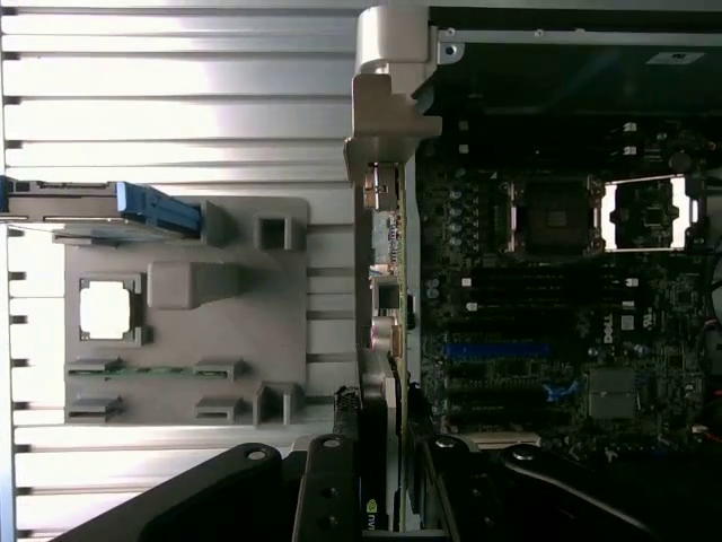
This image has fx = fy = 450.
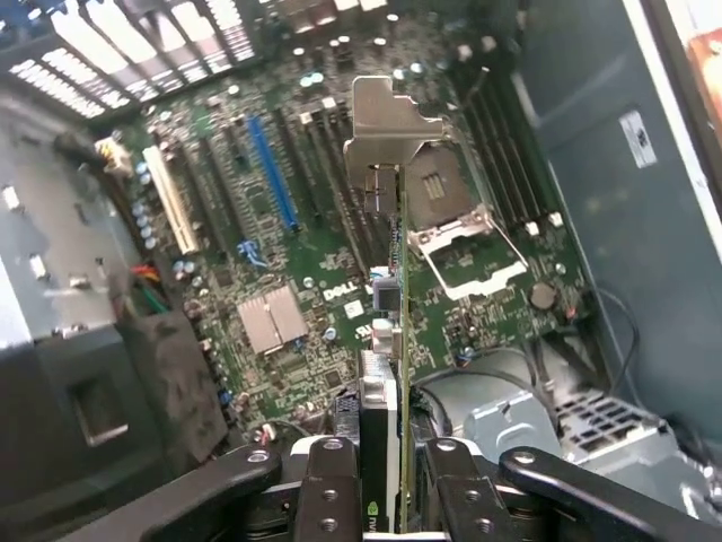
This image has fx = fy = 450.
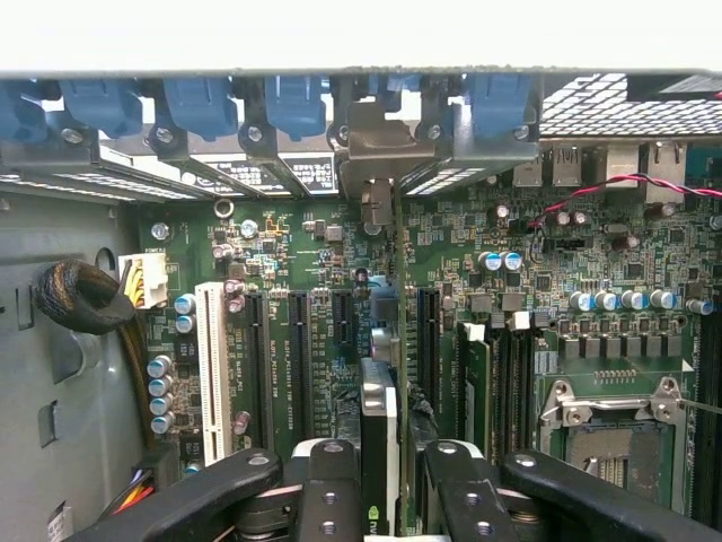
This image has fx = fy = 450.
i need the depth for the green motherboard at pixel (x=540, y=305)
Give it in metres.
approx. 0.218 meters
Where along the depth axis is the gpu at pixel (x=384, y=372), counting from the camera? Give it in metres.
approx. 0.157 meters
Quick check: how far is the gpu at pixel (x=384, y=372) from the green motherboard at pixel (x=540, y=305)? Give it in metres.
approx. 0.102 meters
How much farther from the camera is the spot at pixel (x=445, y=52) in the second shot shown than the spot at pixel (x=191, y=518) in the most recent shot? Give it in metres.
0.278 meters
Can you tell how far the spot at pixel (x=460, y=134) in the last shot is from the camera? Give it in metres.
approx. 0.101 meters
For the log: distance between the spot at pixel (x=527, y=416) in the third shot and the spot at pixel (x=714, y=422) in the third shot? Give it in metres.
approx. 0.098 meters
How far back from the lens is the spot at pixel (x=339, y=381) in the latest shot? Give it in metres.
approx. 0.218 meters
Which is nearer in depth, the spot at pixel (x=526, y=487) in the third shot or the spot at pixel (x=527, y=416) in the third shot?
the spot at pixel (x=526, y=487) in the third shot
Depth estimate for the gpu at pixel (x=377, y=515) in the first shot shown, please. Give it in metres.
approx. 0.135 meters
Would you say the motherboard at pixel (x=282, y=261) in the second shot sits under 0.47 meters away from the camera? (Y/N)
Y
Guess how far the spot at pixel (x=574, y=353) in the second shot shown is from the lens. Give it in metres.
approx. 0.373 meters
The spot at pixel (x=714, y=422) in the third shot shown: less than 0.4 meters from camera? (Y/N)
Y
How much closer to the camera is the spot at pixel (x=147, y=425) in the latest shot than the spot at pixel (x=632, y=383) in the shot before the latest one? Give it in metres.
0.142 meters
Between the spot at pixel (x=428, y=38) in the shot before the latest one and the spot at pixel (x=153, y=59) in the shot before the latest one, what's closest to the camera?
the spot at pixel (x=153, y=59) in the shot before the latest one
